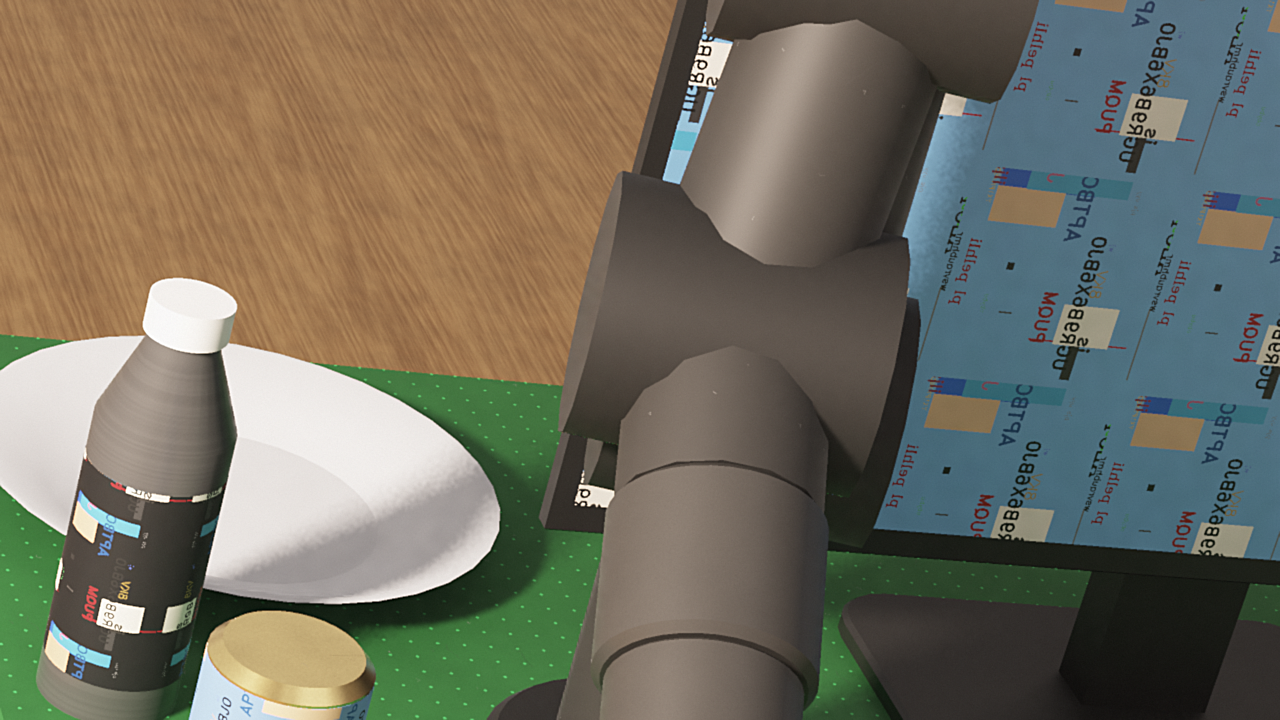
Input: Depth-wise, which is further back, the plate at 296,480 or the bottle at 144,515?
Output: plate
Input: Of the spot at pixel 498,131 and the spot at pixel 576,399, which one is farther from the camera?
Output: spot at pixel 498,131
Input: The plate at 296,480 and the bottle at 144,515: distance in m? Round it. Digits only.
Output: 0.2
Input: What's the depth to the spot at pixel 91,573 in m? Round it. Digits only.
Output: 1.5
